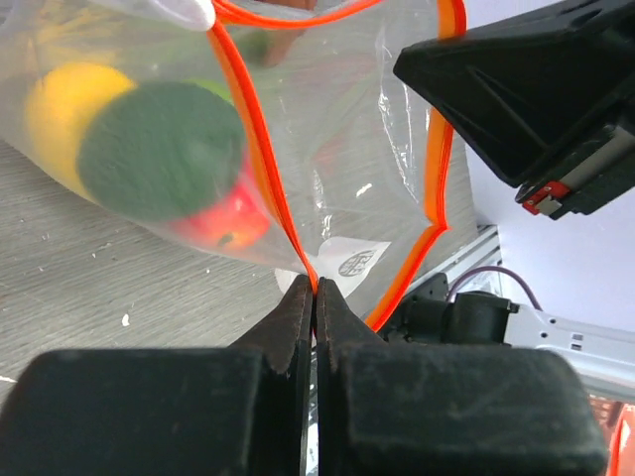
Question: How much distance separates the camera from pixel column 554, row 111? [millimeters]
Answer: around 144 mm

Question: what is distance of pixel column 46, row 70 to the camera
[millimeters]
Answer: around 266 mm

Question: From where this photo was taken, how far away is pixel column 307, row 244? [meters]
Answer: around 0.431 m

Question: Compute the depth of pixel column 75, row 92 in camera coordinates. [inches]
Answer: around 10.8 in

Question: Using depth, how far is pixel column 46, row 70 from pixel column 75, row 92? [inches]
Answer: around 0.8 in

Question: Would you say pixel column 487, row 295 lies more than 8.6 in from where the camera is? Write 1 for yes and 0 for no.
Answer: 1

